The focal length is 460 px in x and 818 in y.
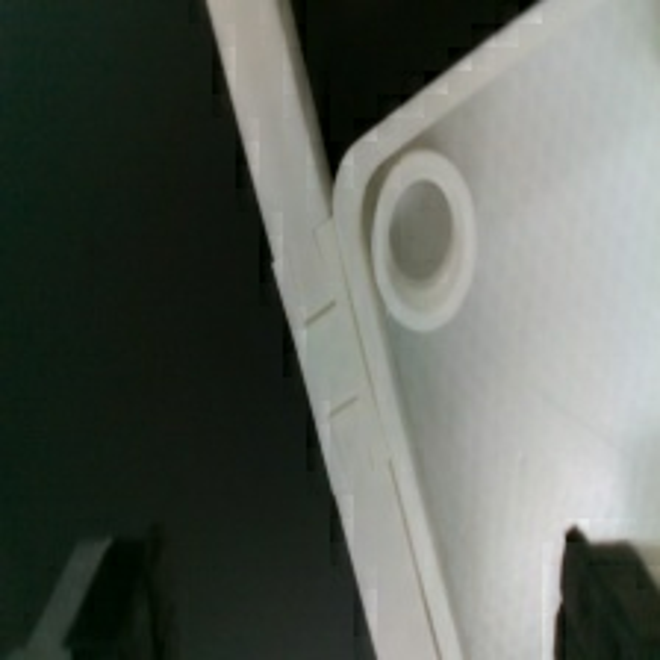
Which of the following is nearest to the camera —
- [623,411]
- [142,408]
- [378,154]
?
[378,154]

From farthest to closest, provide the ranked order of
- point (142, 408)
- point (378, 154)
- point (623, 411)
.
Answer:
point (142, 408) > point (623, 411) > point (378, 154)

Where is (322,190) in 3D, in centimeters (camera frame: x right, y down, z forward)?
(-0.4, -2.5, 15.6)

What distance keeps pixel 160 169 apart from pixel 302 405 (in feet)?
0.26

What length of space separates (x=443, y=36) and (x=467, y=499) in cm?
10.1

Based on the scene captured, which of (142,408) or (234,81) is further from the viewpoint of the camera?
(142,408)

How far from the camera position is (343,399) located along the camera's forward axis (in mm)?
161

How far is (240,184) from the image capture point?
18.3cm

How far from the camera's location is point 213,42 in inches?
6.98

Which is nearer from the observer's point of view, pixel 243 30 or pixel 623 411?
pixel 243 30

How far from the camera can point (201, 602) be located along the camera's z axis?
0.21 metres

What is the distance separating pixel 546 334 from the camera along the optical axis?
6.92 inches

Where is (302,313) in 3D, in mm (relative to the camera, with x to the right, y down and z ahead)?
(-11, -2, 160)

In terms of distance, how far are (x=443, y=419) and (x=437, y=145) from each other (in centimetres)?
6.0

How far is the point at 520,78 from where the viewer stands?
0.17 meters

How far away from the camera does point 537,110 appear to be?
0.545 feet

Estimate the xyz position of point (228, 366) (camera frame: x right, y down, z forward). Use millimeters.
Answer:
(-44, 10, 194)

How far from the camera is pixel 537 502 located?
0.18 m

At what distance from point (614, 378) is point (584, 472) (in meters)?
0.02

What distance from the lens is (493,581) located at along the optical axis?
19.1 cm

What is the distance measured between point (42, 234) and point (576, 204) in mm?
211

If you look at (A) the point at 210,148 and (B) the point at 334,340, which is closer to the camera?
(B) the point at 334,340

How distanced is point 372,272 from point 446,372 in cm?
4.3
